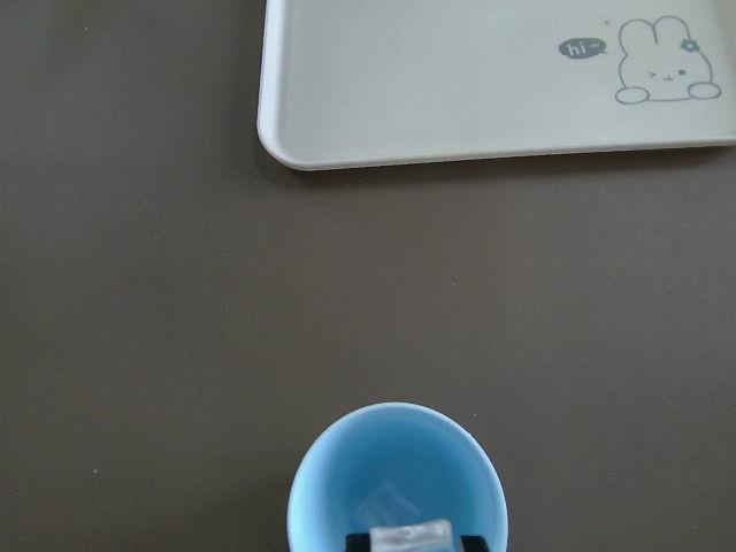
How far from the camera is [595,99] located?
0.321m

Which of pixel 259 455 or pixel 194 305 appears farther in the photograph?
pixel 194 305

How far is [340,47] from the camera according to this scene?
0.356 m

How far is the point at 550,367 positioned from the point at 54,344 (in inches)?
11.10

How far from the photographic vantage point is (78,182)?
0.348 m

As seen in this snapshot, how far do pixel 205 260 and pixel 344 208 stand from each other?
0.089 metres

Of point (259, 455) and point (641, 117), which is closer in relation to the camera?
point (259, 455)

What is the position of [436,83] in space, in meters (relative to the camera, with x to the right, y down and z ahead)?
(0.043, -0.122, 0.338)

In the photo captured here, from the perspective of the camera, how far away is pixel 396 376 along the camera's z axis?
283 mm

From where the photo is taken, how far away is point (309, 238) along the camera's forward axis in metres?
0.315

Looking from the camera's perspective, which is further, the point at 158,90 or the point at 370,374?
the point at 158,90

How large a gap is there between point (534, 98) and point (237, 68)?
19.7cm

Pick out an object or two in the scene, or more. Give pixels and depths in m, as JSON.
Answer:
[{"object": "cup", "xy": [329, 470], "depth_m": 0.218}, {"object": "ice cube", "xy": [406, 534], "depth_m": 0.165}]

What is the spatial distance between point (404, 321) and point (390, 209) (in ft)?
0.224

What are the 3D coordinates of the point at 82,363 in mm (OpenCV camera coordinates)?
(-166, 52, 307)

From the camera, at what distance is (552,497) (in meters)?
0.256

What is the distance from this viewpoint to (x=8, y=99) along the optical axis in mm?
379

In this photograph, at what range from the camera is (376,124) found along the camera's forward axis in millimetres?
334
